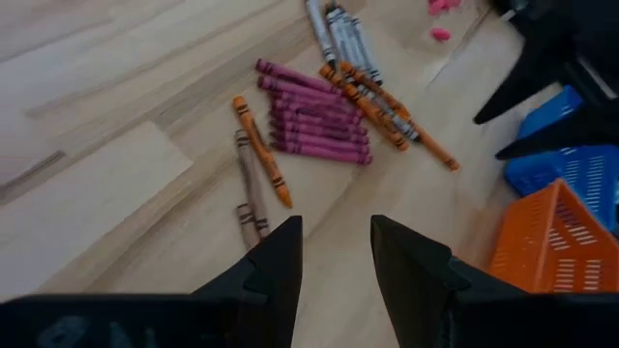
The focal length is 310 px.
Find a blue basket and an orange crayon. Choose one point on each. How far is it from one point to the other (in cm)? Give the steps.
Blue basket: at (585, 164), depth ≈ 41.5 cm
Orange crayon: at (377, 116), depth ≈ 29.5 cm
Gap across the image ≈ 30.7 cm
Depth gap = 41.5 − 29.5 = 12.0 cm
Straight-line distance = √(gap across the image² + depth gap²) = √(30.7² + 12.0²) = 33.0 cm
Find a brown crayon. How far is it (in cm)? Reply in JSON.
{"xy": [250, 174], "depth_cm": 22.6}
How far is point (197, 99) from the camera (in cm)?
22.6
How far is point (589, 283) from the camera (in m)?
0.323
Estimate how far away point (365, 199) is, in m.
0.269
